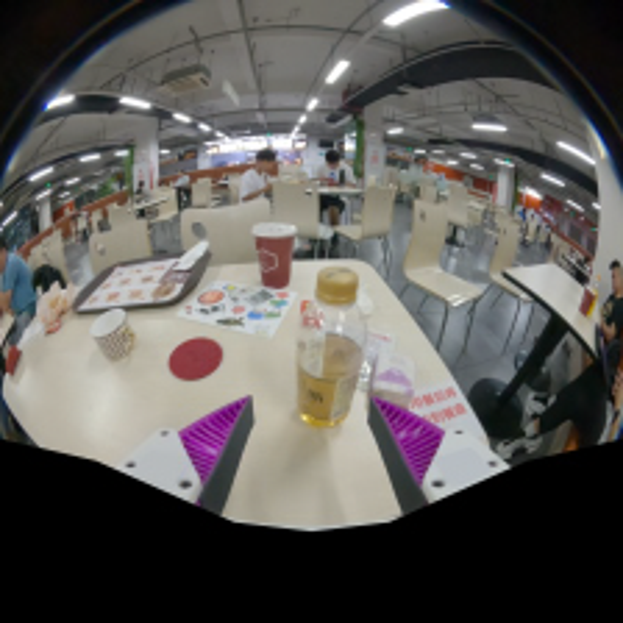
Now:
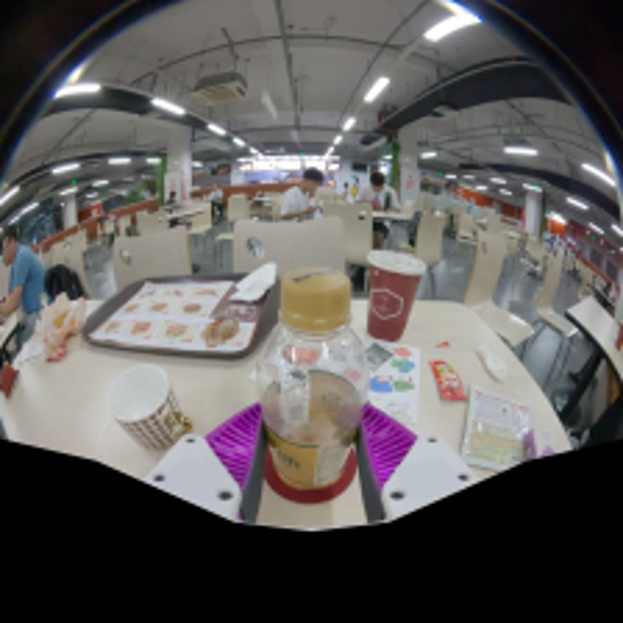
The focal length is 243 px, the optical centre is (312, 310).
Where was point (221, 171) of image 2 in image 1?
[187, 156]
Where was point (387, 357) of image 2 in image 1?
[269, 297]
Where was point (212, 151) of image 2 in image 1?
[179, 138]
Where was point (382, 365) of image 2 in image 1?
[262, 303]
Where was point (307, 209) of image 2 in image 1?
[262, 190]
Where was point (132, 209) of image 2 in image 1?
[102, 203]
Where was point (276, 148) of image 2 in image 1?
[243, 130]
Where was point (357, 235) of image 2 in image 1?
[304, 209]
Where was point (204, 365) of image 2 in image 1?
[150, 312]
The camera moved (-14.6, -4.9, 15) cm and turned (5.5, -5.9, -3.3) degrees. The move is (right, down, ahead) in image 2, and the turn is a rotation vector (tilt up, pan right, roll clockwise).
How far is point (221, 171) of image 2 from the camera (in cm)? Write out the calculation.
In image 1: (187, 156)
Lens distortion: too large to triangulate
Depth ≈ 657.4 cm
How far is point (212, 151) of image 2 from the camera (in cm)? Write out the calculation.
In image 1: (179, 138)
Lens distortion: too large to triangulate
Depth ≈ 627.0 cm
